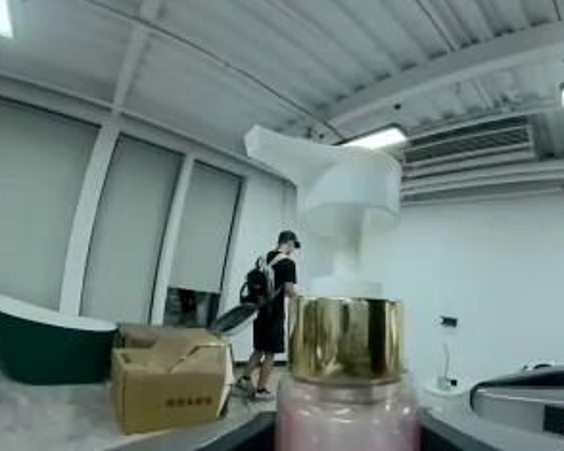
From where the picture was taken, pixel (148,331) is about 8.8 ft away.
The actual distance between pixel (190,267) and pixel (518,212) is close to 12.6 ft.
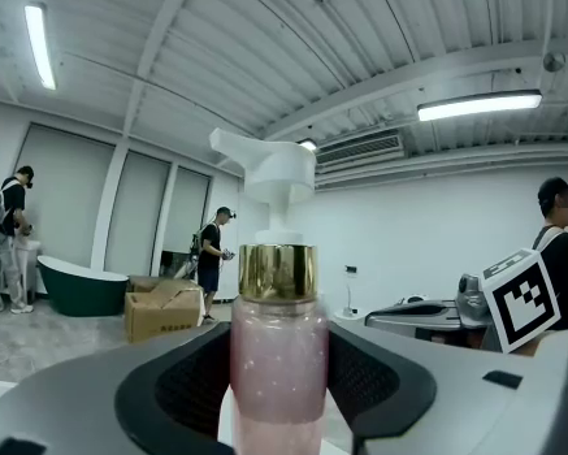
From where the picture was taken, pixel (329,213) is about 11.9 ft away.
The actual distance between pixel (445,261) and pixel (204,69) is close to 12.4 ft.
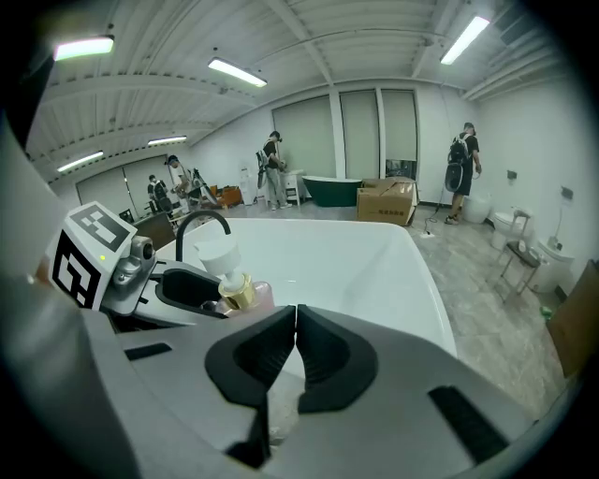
From where the picture was taken, pixel (404,121) is about 6.8 ft away.
The actual distance between pixel (284,212) and pixel (318,117) is close to 8.0 ft.
